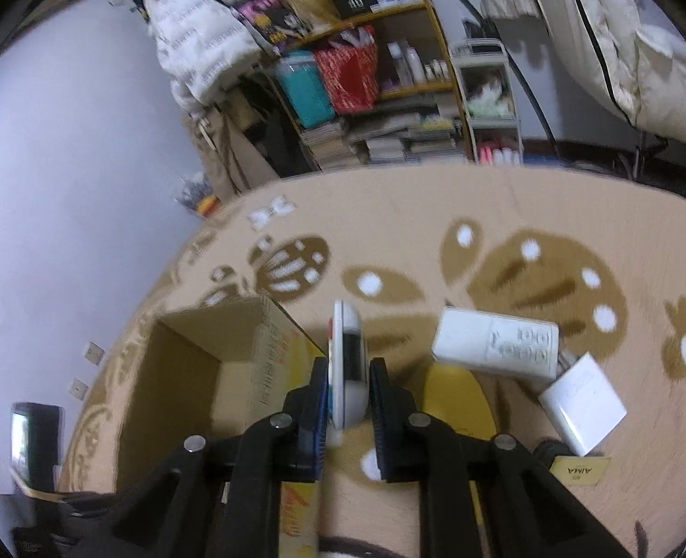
Input: How far away does the white remote near (349,356) sit from the point where this was shot?
A) 3 cm B) 5 cm C) 1 cm D) 11 cm
Output: D
Input: Give me the range from the camera to point (115,369).
A) 5 cm B) 20 cm C) 10 cm D) 42 cm
Output: D
Input: How far is point (435,443) from where the picture was taken?
A) 3 cm B) 6 cm C) 1 cm
Output: B
Input: Estimate depth: point (279,383).
A) 82 cm B) 29 cm C) 18 cm D) 49 cm
Output: C
Input: Which lies at a shorter distance from the camera: point (219,151) or point (408,215)?
A) point (408,215) B) point (219,151)
Output: A
Input: Which one is closer to the lens, point (548,200) or point (118,344), in this image?
A) point (118,344) B) point (548,200)
Output: B
